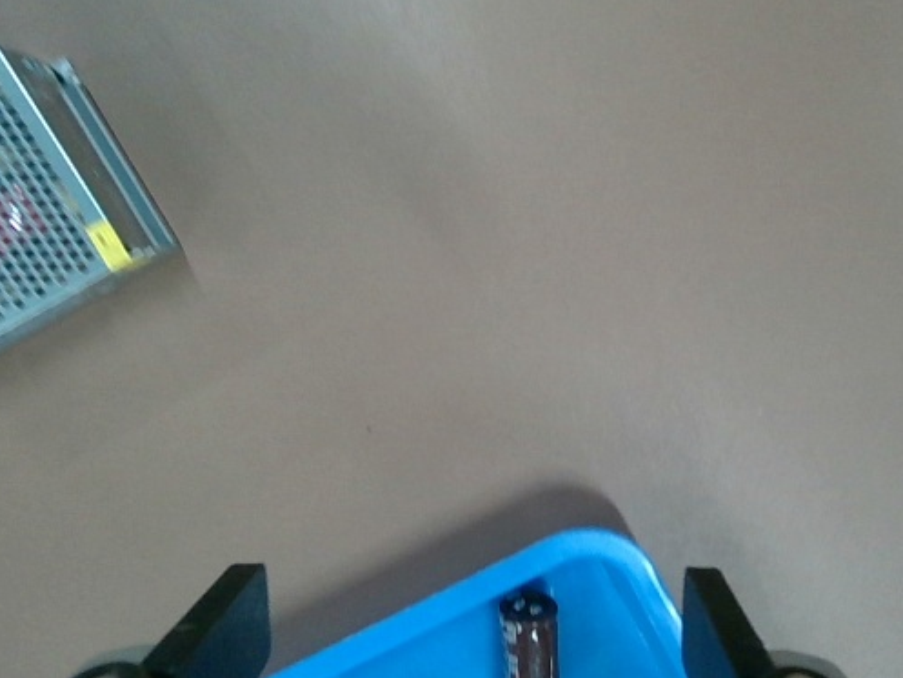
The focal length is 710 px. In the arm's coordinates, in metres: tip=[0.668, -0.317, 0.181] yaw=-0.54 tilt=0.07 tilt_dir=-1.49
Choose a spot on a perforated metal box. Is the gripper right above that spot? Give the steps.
Perforated metal box: at (24, 202)
Spot straight below the gripper: (483, 410)
Gap right in the image ≈ -0.187 m
Gap up in the image ≈ 0.104 m
Image right, in the arm's axes = (cos(yaw), sin(yaw)) = (cos(-0.54), sin(-0.54)) = (0.858, -0.514)
Image up, in the arm's axes = (-sin(yaw), cos(yaw)) = (0.514, 0.858)
Move = gap right × image right + gap up × image up = -0.187 × (0.858, -0.514) + 0.104 × (0.514, 0.858) = (-0.107, 0.185) m
Goal = tip + move = (0.668, -0.317) + (-0.107, 0.185) = (0.561, -0.132) m
Distance to move = √((-0.107)² + 0.185²) = 0.214 m
Lined up (within 0.02 m)? 0.214 ≥ 0.02, so no
